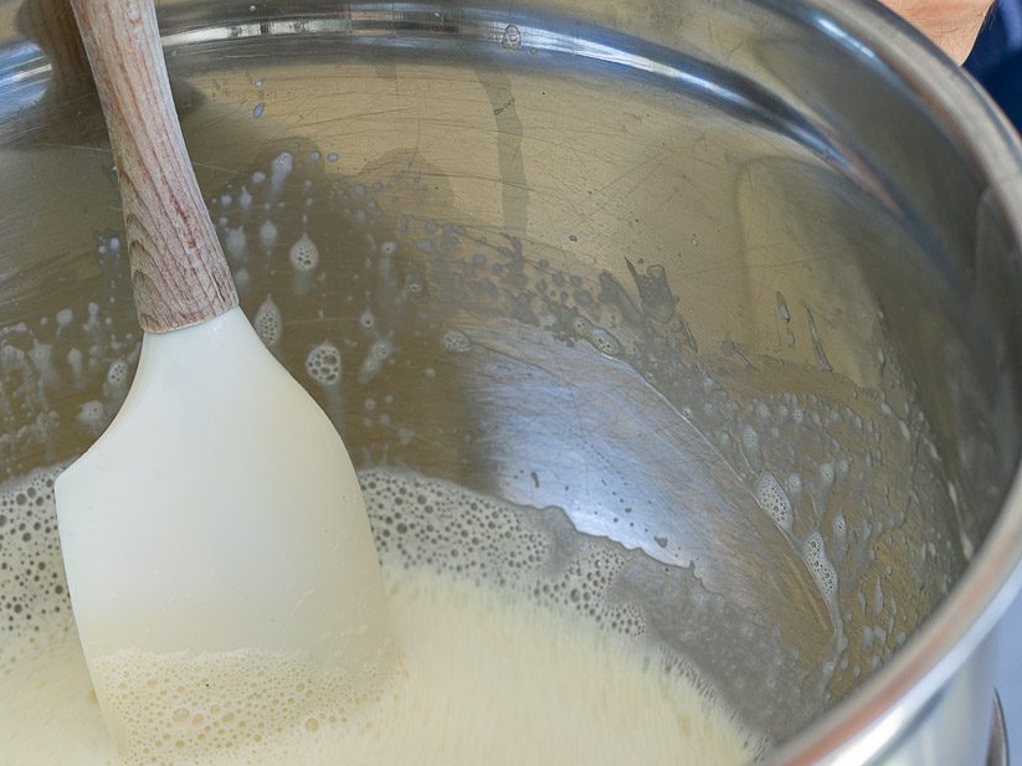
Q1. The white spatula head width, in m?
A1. roughly 0.056 m

